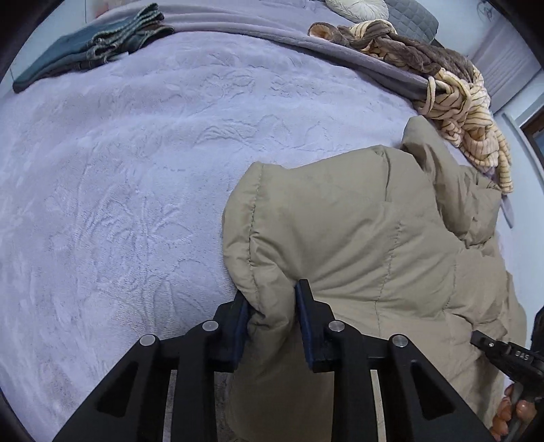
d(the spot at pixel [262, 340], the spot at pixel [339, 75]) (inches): 16
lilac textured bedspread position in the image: [119, 203]
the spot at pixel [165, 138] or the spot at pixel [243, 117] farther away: spot at pixel [243, 117]
